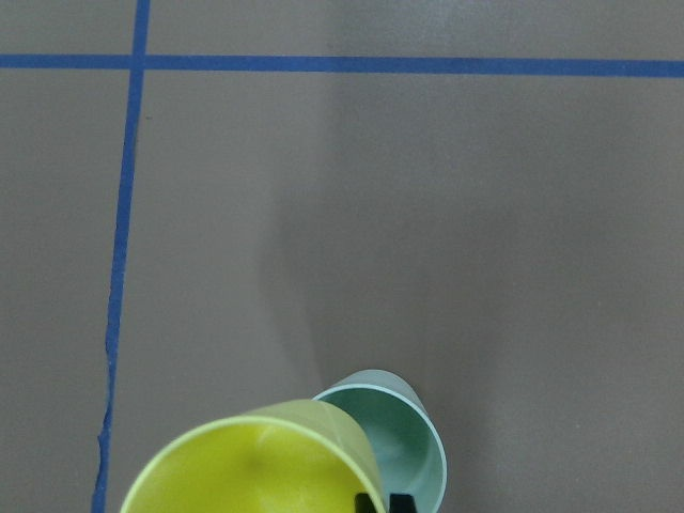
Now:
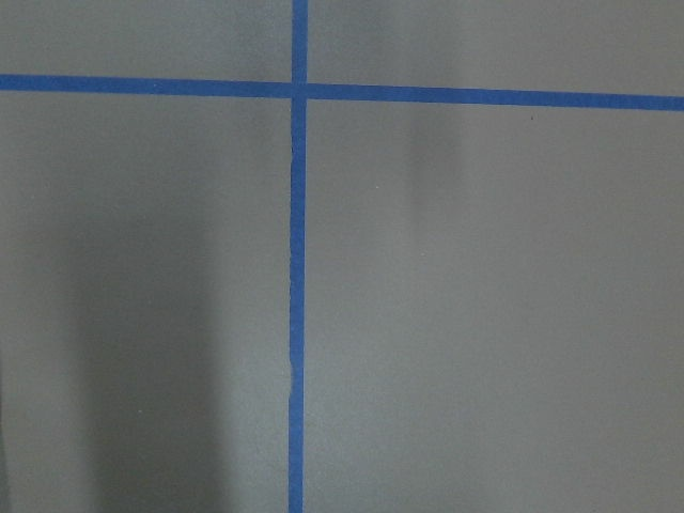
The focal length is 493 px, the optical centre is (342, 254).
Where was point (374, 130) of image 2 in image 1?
out of view
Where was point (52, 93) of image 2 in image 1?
[513, 76]
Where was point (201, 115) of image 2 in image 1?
[674, 98]
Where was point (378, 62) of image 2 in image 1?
out of view
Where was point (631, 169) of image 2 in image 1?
out of view
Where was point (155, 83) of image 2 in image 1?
[624, 64]
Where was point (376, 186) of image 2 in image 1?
out of view
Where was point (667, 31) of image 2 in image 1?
out of view
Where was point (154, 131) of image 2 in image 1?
[619, 116]
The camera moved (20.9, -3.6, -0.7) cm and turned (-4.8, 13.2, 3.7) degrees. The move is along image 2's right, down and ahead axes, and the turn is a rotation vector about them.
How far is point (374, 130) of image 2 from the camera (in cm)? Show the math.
Same point in image 1: out of view, so can't triangulate
Depth by eye ≈ 33.1 cm
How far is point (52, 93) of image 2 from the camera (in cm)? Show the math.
Same point in image 1: (513, 76)
Lens distortion: small
Without the rotation = (513, 76) rotated by (4.8, -13.2, -3.7) degrees = (384, 31)
Shift in x = 384 − 52 = 332 px
Pixels from centre = 384 − 342 = 42 px
Depth = (focal length × move right − pixels from centre × move ahead) ÷ shift = (493 × 20.9 − 42 × (-0.7)) ÷ 332 = (10303.7 − (-29.4)) ÷ 332 = 10333.1 ÷ 332 = 31.1 cm
